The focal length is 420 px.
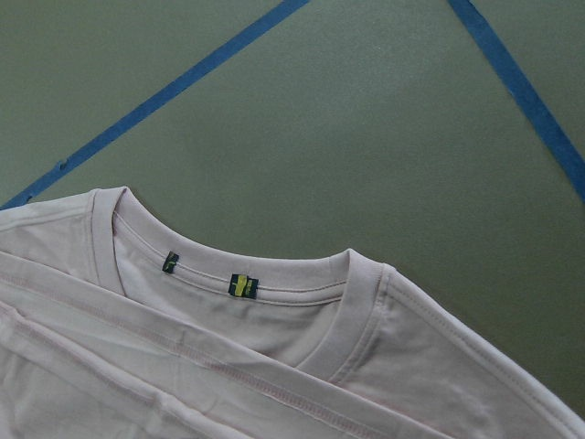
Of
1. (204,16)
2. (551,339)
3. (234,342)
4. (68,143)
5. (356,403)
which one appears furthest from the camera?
(68,143)

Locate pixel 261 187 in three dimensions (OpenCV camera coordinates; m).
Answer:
(-0.018, -0.018, 0.245)

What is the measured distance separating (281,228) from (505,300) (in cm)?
11.9

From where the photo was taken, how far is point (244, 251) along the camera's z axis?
245 mm

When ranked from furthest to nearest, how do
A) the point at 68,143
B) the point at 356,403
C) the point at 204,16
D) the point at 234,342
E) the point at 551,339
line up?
the point at 68,143 → the point at 204,16 → the point at 234,342 → the point at 356,403 → the point at 551,339

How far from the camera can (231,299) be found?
24.4 cm

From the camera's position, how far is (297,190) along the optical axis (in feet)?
0.78

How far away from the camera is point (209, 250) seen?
0.826 ft

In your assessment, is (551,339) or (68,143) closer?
(551,339)

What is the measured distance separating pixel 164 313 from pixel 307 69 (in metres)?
0.17

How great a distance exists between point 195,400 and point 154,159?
14.8 cm

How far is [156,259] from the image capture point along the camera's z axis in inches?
10.32

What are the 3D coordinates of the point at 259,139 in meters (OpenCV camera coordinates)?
(-0.020, -0.046, 0.248)

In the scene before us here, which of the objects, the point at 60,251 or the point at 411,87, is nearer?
the point at 411,87

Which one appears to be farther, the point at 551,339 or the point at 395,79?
the point at 395,79

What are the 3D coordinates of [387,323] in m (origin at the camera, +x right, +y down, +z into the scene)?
(0.048, 0.054, 0.217)

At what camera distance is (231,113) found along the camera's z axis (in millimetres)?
255

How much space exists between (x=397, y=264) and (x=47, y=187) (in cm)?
24.0

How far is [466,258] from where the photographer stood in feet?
0.69

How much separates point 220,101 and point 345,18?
87mm

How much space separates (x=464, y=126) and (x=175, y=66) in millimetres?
179

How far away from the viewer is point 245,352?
9.39 inches

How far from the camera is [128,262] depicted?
268mm
